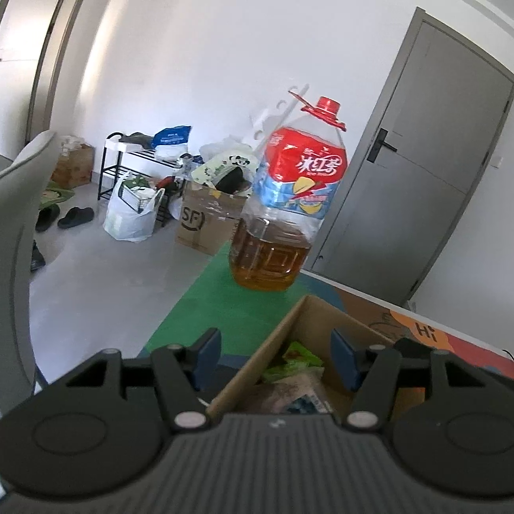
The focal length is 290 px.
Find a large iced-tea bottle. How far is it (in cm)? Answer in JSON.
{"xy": [303, 165], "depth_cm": 36.1}
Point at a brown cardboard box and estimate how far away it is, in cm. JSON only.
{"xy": [74, 168], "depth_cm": 184.4}
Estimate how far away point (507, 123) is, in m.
1.368
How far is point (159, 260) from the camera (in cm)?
161.5
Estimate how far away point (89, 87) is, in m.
1.700
